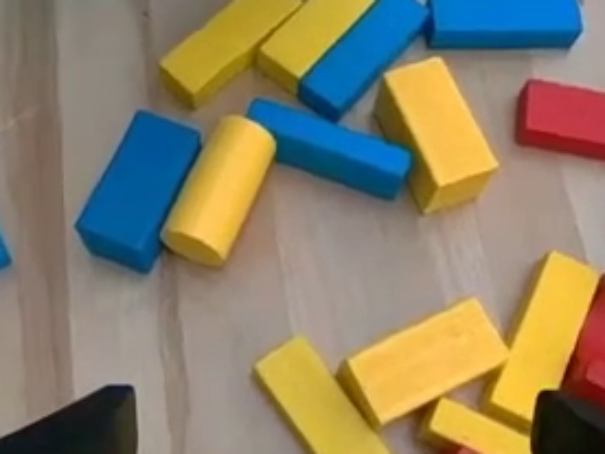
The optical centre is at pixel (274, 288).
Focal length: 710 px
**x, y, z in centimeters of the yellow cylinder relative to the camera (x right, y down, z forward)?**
(-2.4, -4.0, 30.0)

